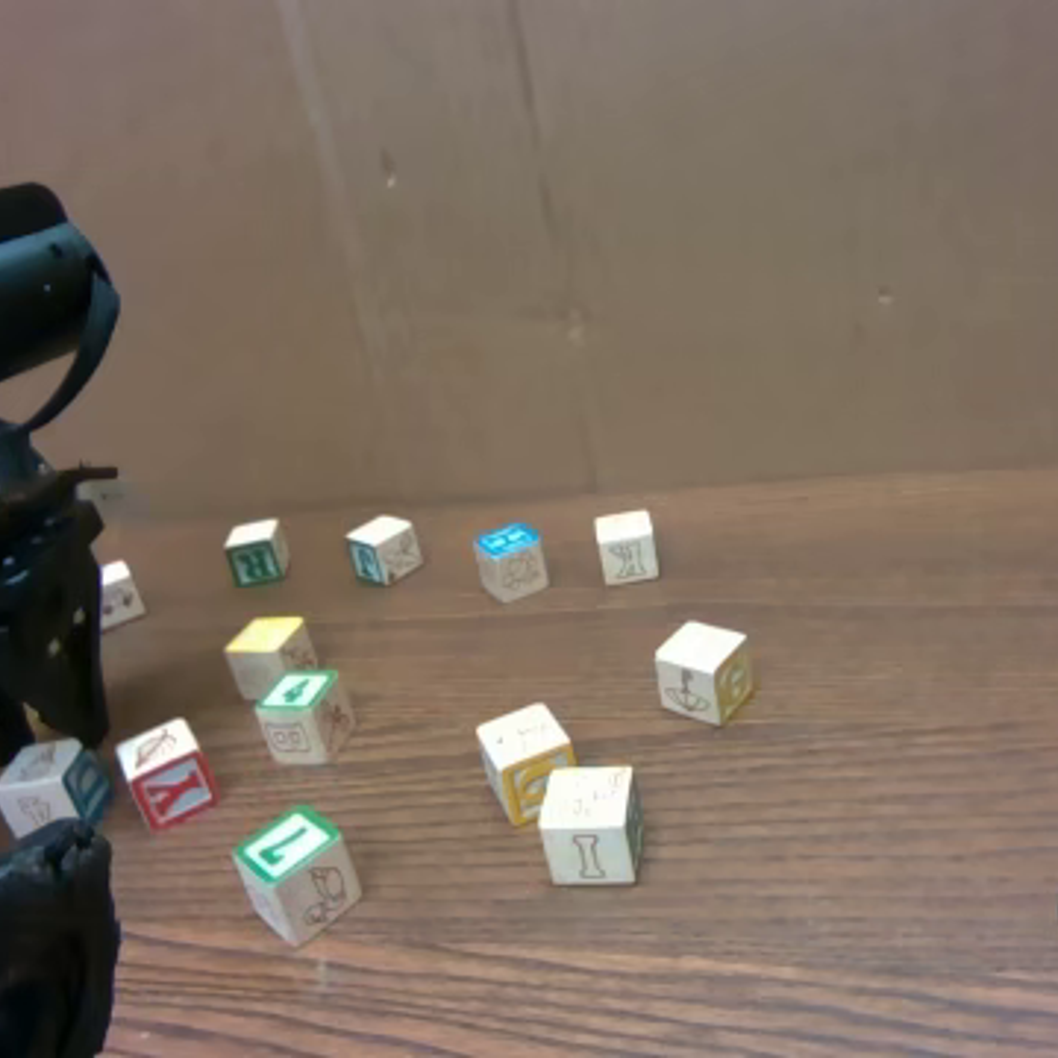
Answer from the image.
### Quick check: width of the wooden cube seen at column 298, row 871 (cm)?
3.7 centimeters

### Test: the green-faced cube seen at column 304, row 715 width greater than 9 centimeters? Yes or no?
No

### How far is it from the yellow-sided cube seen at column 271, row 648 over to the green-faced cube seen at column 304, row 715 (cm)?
6.4 centimeters

